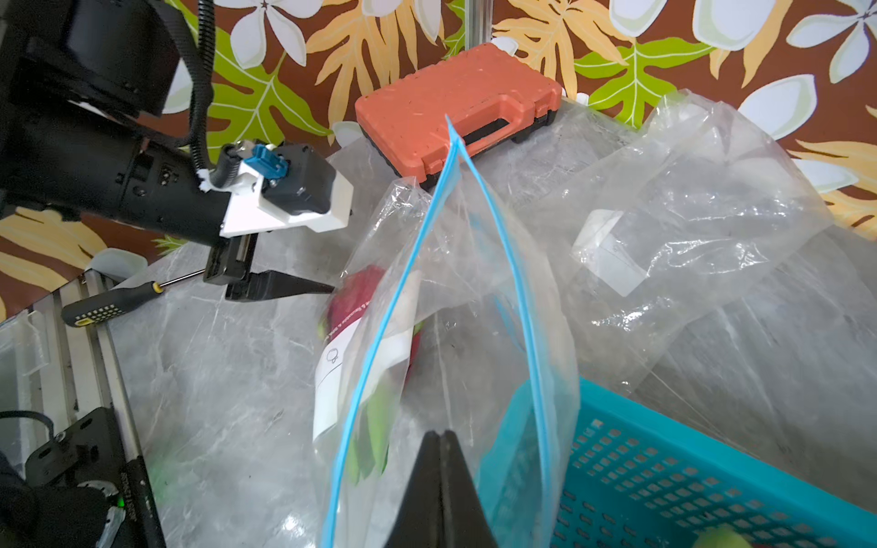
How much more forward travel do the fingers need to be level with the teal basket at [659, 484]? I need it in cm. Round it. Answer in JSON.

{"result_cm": 6}

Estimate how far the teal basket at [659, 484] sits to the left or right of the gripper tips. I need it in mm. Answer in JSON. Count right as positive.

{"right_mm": 148}

